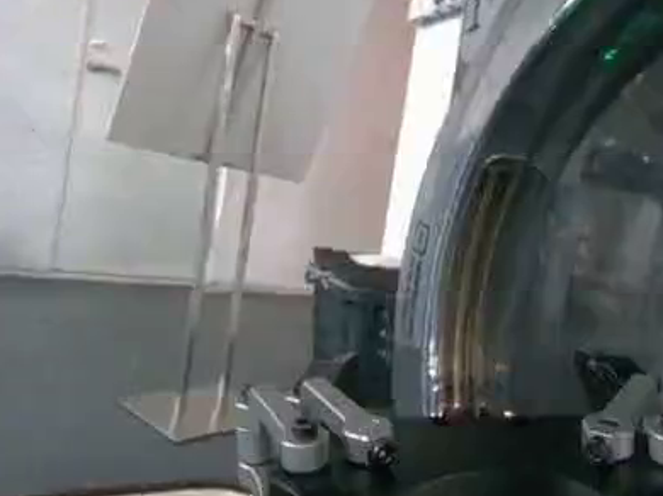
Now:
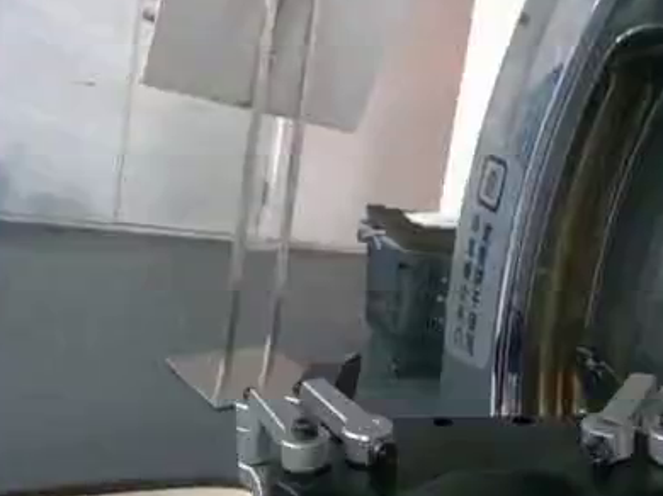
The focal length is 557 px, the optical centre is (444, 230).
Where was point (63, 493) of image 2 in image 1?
[71, 493]
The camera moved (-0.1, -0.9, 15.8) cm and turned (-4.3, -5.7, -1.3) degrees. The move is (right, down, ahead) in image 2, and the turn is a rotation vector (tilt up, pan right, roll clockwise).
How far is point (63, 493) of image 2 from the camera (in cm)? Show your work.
Match in image 1: (71, 493)
Lens distortion: small
With the camera's turn undone = (71, 493) rotated by (4.3, 5.7, 1.3) degrees = (151, 423)
Shift in x = 151 − 63 = 88 px
Pixels from centre = 151 − 444 = -293 px
Depth = (focal length × move right − pixels from centre × move ahead) / shift = (557 × (-0.1) − (-293) × 15.8) / 88 = (-55.7 − (-4629.4)) / 88 = 4573.7 / 88 = 52.0 cm
